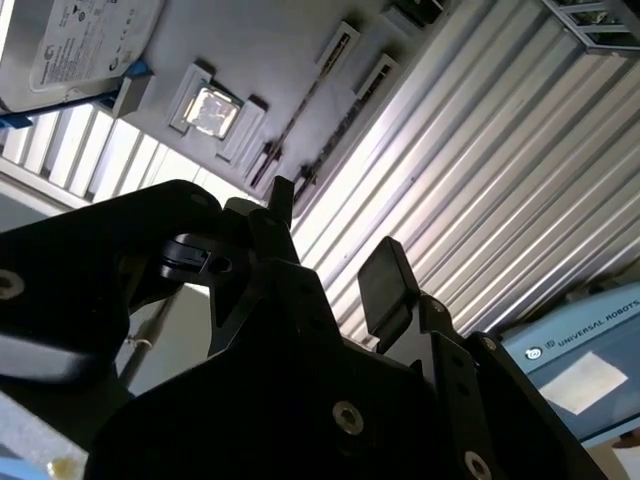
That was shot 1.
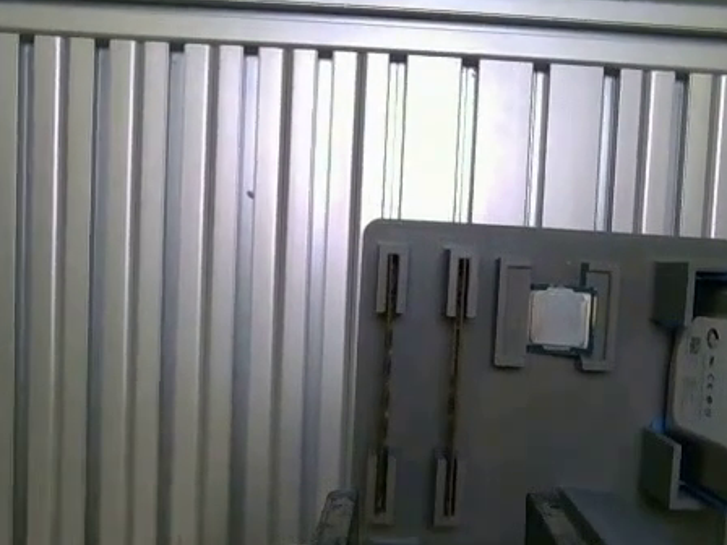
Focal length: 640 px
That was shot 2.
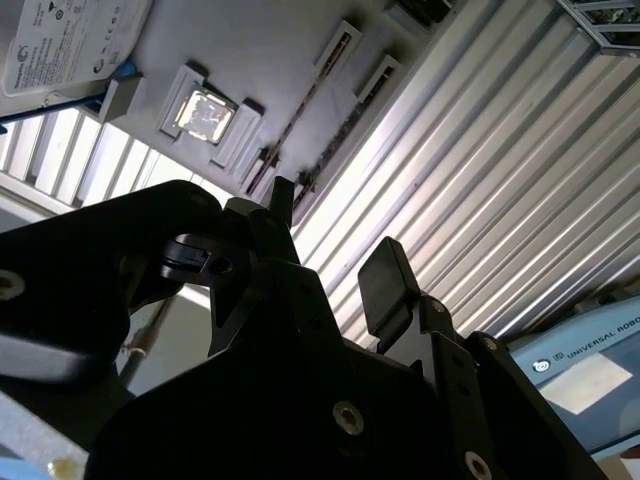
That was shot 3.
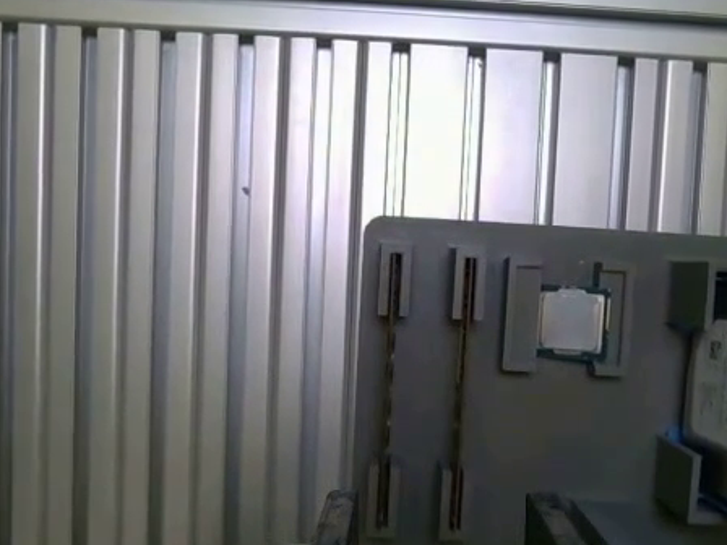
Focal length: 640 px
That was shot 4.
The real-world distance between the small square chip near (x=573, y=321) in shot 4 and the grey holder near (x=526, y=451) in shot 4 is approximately 7.2 centimeters.
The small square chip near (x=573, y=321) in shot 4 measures 3.3 centimeters across.
